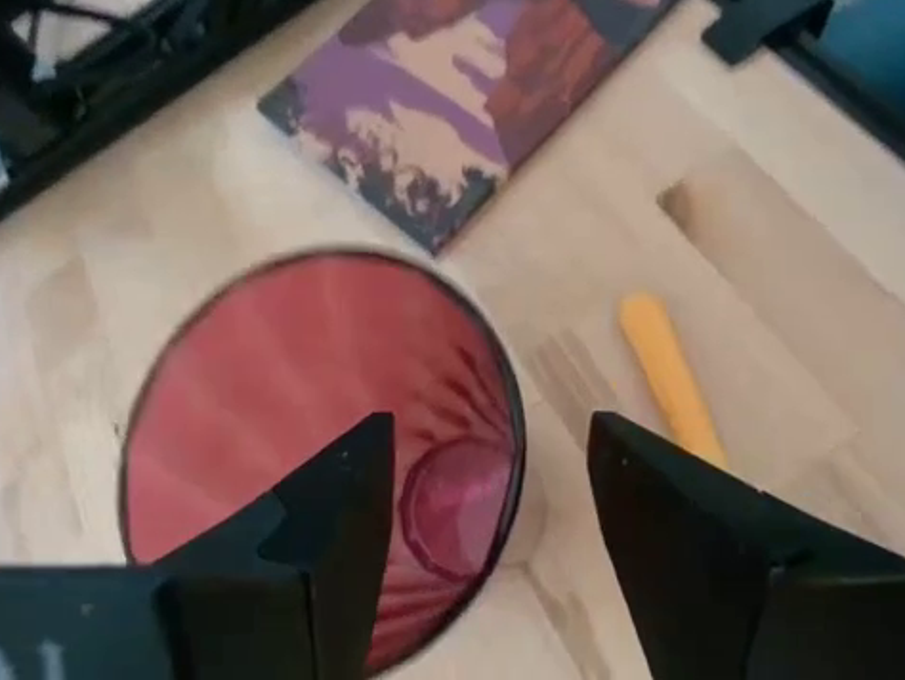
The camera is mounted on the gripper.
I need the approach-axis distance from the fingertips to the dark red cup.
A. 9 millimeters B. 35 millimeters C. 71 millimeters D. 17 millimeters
B

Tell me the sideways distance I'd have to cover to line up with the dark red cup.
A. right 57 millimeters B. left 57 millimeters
B

